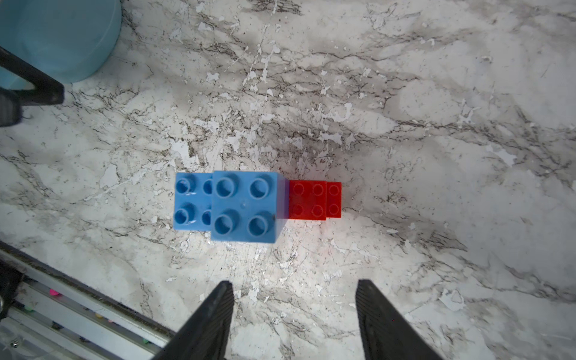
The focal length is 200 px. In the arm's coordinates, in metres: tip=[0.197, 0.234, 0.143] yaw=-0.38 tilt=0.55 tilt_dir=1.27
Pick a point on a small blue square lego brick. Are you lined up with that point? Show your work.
Small blue square lego brick: at (250, 195)
Where the gripper would land: (296, 238)
Gap right in the image ≈ -0.018 m
Gap up in the image ≈ 0.043 m
Image right, in the arm's axes = (cos(yaw), sin(yaw)) = (cos(-0.38), sin(-0.38)) = (0.929, -0.371)
Image up, in the arm's axes = (-sin(yaw), cos(yaw)) = (0.371, 0.929)
Move = gap right · image right + gap up · image up = -0.018 · (0.929, -0.371) + 0.043 · (0.371, 0.929) = (-0.001, 0.047) m
Target = tip + move = (0.197, 0.234) + (-0.001, 0.047) = (0.196, 0.281) m
Length of the move = √((-0.001)² + 0.047²) = 0.047 m
Lined up (within 0.02 m)? 0.047 ≥ 0.02, so no
